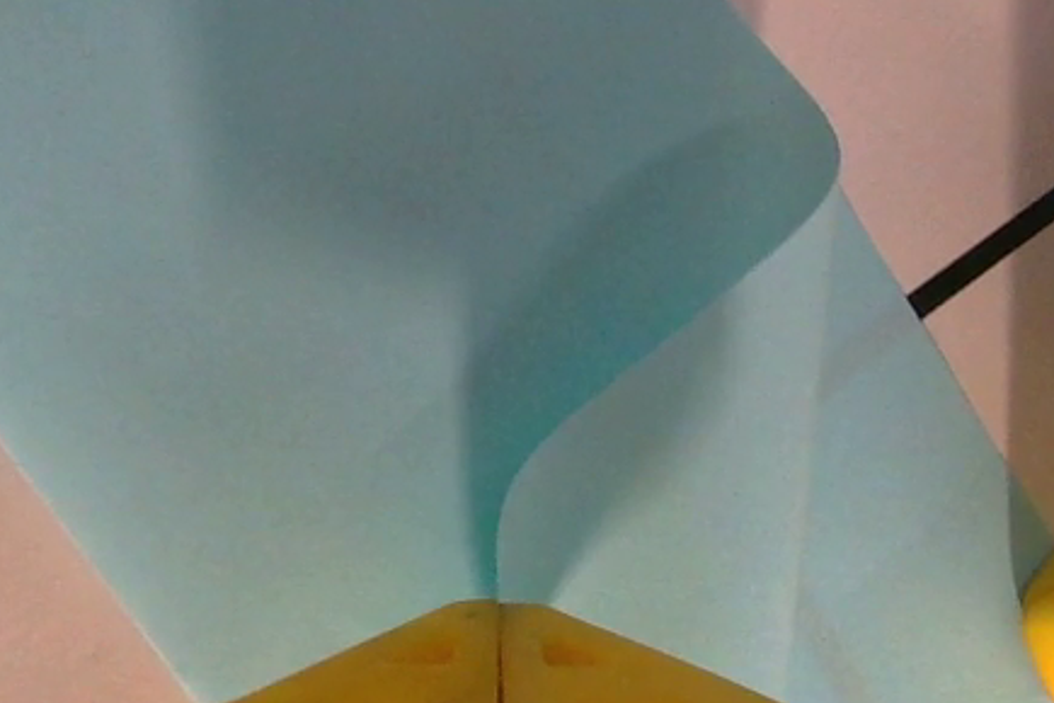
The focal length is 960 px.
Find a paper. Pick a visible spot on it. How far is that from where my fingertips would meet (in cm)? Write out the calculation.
Where the fingertips would meet: pixel (489, 653), depth ≈ 9.4 cm
Paper: pixel (272, 86), depth ≈ 10.5 cm
Forward = object depth − fingertip depth = 10.5 − 9.4 = 1.1 cm
Right of the fingertips ≈ -2.4 cm
Down from the fingertips ≈ -5.8 cm
Distance = √(forward² + right² + down²) = √(1.1² + (-2.4)² + (-5.8)²) = 6.4 cm
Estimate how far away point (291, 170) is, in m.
0.106
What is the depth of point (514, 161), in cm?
11.3
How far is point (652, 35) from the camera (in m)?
0.118
